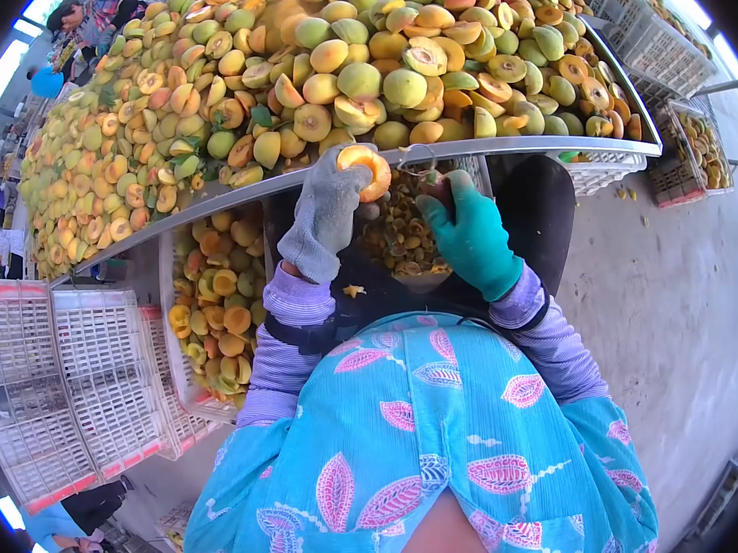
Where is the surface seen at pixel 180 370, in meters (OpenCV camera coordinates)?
(-0.500, 0.251, 0.599)

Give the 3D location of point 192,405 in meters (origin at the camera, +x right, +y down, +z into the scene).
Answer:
(-0.472, 0.348, 0.594)

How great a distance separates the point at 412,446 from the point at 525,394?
11.2 centimetres

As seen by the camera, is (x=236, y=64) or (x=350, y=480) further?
(x=236, y=64)

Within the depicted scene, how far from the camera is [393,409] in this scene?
0.203m

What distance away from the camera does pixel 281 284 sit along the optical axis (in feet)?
0.924

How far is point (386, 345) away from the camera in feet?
0.871

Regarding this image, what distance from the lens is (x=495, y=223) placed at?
260mm

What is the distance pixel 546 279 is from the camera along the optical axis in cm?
36.9

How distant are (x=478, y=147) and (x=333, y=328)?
313 millimetres

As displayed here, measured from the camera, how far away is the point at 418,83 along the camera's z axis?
1.018ft

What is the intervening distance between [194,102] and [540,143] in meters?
0.603

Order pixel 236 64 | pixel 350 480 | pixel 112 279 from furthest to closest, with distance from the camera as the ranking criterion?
pixel 112 279
pixel 236 64
pixel 350 480

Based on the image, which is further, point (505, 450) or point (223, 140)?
point (223, 140)

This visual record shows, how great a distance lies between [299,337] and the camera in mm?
304

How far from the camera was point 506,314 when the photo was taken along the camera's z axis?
0.258m

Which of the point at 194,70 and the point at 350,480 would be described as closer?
the point at 350,480

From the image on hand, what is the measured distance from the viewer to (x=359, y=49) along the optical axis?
315 mm

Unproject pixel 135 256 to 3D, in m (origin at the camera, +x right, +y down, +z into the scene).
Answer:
(-1.075, -0.089, 0.966)

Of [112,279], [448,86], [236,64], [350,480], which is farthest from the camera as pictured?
[112,279]

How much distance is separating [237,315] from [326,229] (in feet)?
1.228

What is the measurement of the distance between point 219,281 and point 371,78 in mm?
487

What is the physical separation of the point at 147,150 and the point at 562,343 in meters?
0.791
